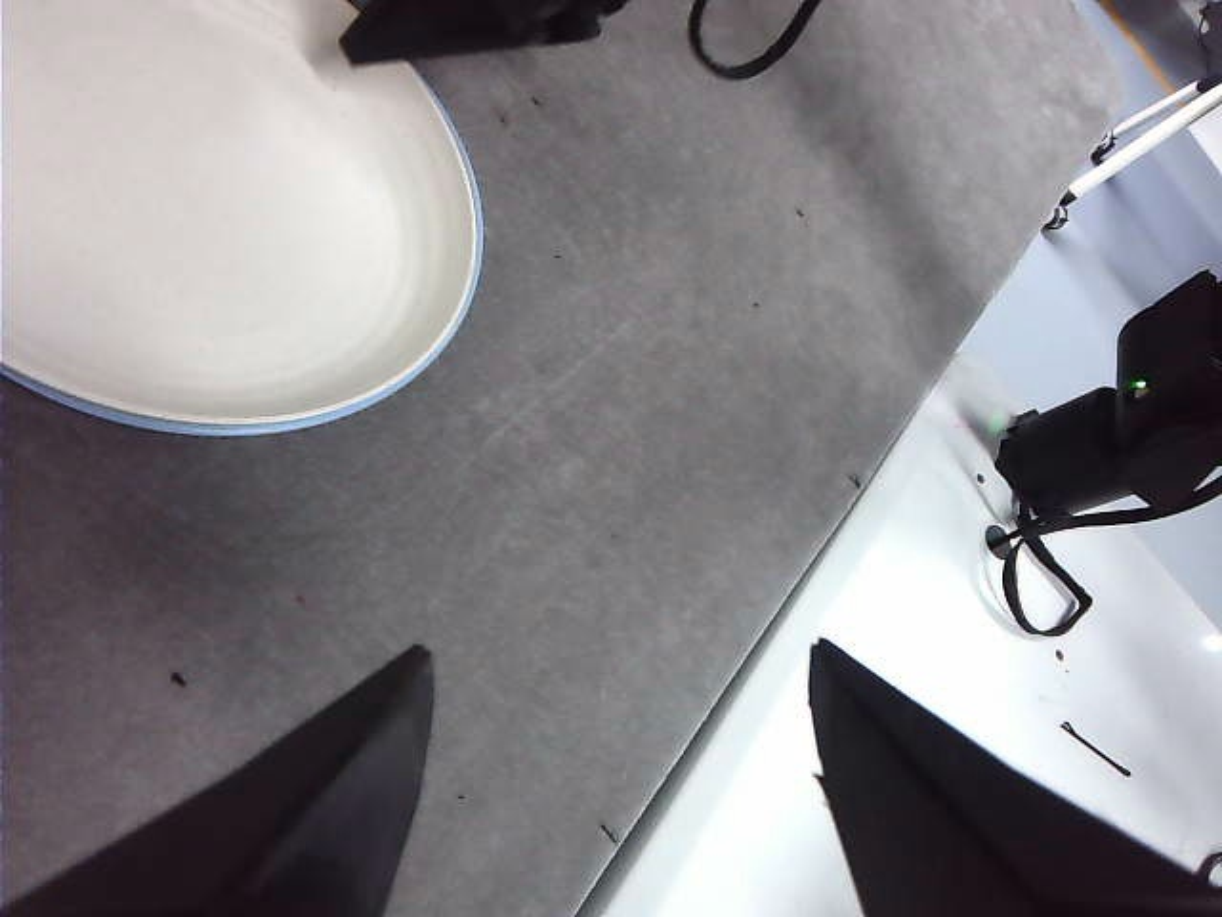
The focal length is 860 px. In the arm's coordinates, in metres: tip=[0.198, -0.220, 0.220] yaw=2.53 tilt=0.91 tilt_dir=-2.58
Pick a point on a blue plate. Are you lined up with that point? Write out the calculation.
Blue plate: pixel (251, 425)
Going straight down, the gripper lands at: (356, 793)
Gap right in the image ≈ -0.054 m
Gap up in the image ≈ 0.098 m
Image right, in the arm's axes = (cos(yaw), sin(yaw)) = (cos(2.53), sin(2.53)) = (-0.819, 0.574)
Image up, in the arm's axes = (-sin(yaw), cos(yaw)) = (-0.574, -0.819)
Move = gap right × image right + gap up × image up = -0.054 × (-0.819, 0.574) + 0.098 × (-0.574, -0.819) = (-0.012, -0.111) m
New position = tip + move = (0.198, -0.220) + (-0.012, -0.111) = (0.186, -0.331) m
Length of the move = √((-0.012)² + (-0.111)²) = 0.112 m
Lined up (within 0.02 m)? 0.112 ≥ 0.02, so no
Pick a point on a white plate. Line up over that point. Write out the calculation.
White plate: pixel (191, 211)
Going straight down, the gripper lands at: (356, 793)
Gap right in the image ≈ -0.087 m
Gap up in the image ≈ 0.189 m
Image right, in the arm's axes = (cos(yaw), sin(yaw)) = (cos(2.53), sin(2.53)) = (-0.819, 0.574)
Image up, in the arm's axes = (-sin(yaw), cos(yaw)) = (-0.574, -0.819)
Move = gap right × image right + gap up × image up = -0.087 × (-0.819, 0.574) + 0.189 × (-0.574, -0.819) = (-0.037, -0.205) m
New position = tip + move = (0.198, -0.220) + (-0.037, -0.205) = (0.161, -0.425) m
Length of the move = √((-0.037)² + (-0.205)²) = 0.208 m
Lined up before moving (within 0.02 m)? 0.208 ≥ 0.02, so no
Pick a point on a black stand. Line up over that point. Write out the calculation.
Black stand: pixel (1119, 428)
Going straight down, the gripper lands at: (356, 793)
Gap right in the image ≈ 0.370 m
Gap up in the image ≈ 0.195 m
Image right, in the arm's axes = (cos(yaw), sin(yaw)) = (cos(2.53), sin(2.53)) = (-0.819, 0.574)
Image up, in the arm's axes = (-sin(yaw), cos(yaw)) = (-0.574, -0.819)
Move = gap right × image right + gap up × image up = 0.370 × (-0.819, 0.574) + 0.195 × (-0.574, -0.819) = (-0.415, 0.053) m
New position = tip + move = (0.198, -0.220) + (-0.415, 0.053) = (-0.217, -0.167) m
Length of the move = √((-0.415)² + 0.053²) = 0.418 m
Lined up before moving (within 0.02 m)? 0.418 ≥ 0.02, so no
